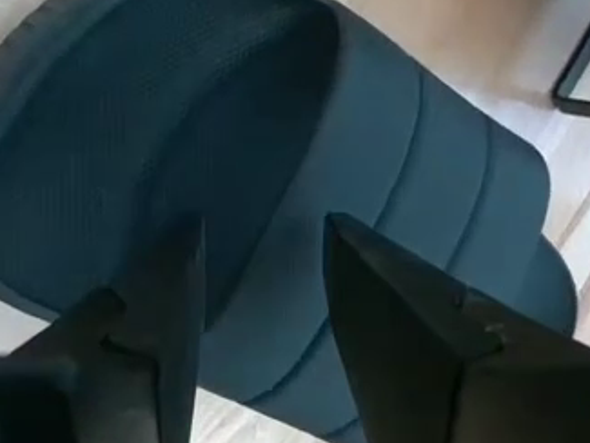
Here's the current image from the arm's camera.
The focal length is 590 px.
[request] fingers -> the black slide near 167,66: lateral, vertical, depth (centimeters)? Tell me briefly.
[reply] Approximately 2.0 cm to the left, 2.9 cm up and 1.9 cm forward.
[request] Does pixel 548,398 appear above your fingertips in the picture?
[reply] No.
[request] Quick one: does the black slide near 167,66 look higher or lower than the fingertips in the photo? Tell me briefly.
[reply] The black slide near 167,66 is higher in the photo.
